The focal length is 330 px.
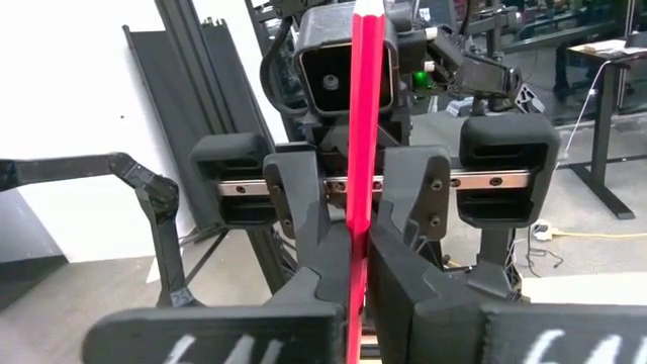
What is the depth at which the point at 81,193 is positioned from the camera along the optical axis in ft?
9.563

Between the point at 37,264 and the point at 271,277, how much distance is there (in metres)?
4.101

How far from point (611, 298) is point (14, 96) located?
3.475 meters

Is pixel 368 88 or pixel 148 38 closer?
pixel 368 88

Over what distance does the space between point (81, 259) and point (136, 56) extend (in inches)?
84.02

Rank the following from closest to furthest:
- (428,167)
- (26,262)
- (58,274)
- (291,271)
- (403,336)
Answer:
1. (403,336)
2. (428,167)
3. (291,271)
4. (58,274)
5. (26,262)

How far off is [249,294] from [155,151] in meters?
1.573

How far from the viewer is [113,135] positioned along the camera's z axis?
8.747 ft

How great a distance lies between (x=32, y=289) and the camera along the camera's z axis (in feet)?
9.810

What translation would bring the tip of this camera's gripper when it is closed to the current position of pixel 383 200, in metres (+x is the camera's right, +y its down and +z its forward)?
(0.013, -0.011, 0.032)

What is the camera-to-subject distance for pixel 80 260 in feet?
10.820

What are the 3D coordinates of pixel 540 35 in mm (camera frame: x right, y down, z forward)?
(2132, -1482, 3285)

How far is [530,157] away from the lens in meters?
0.148

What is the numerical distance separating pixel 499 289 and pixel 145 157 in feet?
9.776

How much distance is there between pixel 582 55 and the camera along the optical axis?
7.008ft

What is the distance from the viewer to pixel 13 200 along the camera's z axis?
306.3cm

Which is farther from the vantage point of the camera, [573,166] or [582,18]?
[582,18]

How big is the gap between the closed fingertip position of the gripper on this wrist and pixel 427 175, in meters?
0.055

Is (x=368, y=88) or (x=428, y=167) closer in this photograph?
(x=368, y=88)

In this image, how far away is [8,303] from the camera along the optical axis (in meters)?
2.855

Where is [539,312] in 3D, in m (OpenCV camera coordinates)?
(0.023, 0.014, 0.035)

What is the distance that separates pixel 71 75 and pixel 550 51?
170.29 inches

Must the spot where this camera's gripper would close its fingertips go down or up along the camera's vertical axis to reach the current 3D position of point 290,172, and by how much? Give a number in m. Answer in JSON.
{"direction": "up", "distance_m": 0.023}

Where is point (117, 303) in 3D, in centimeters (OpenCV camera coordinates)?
(-162.5, 93.1, 249.8)

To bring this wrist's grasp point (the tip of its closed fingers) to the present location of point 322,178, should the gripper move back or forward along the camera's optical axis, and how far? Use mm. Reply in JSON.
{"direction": "forward", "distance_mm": 56}

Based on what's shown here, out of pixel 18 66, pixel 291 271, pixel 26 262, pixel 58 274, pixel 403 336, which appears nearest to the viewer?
pixel 403 336

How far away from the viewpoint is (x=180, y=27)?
39.6 centimetres
